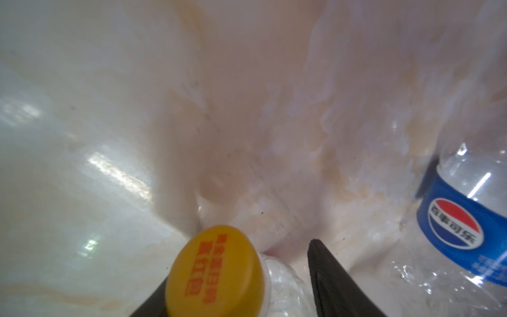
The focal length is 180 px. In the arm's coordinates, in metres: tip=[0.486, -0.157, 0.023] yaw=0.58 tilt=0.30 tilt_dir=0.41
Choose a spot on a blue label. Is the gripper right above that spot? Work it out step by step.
Blue label: pixel (465, 230)
Where the gripper would land: (249, 233)
Offset right in the image ≈ 0.115 m
Offset up in the image ≈ 0.006 m
Image right, in the arm's axes = (cos(yaw), sin(yaw)) = (cos(0.58), sin(0.58)) = (0.836, 0.548)
Image up, in the arm's axes = (-sin(yaw), cos(yaw)) = (-0.548, 0.836)
Move = offset right × image right + offset up × image up = 0.115 × (0.836, 0.548) + 0.006 × (-0.548, 0.836) = (0.093, 0.068) m
Target = tip + move = (0.486, -0.157) + (0.093, 0.068) = (0.579, -0.089) m
Length of the move = √(0.093² + 0.068²) = 0.115 m
Lined up (within 0.02 m)? 0.115 ≥ 0.02, so no
